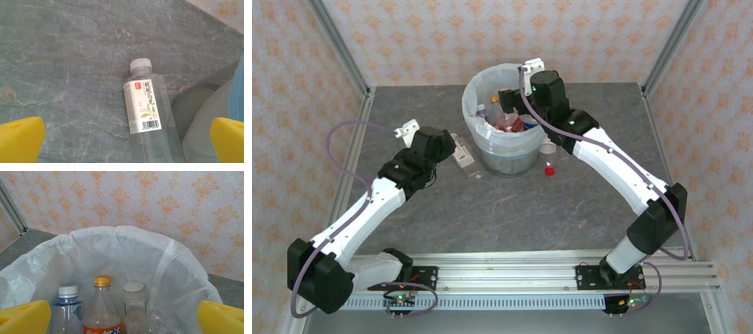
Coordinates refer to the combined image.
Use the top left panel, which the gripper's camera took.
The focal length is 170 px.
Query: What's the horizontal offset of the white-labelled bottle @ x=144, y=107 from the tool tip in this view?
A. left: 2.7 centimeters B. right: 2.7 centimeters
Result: B
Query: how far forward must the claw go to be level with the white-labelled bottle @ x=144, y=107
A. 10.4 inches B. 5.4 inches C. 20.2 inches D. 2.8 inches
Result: B
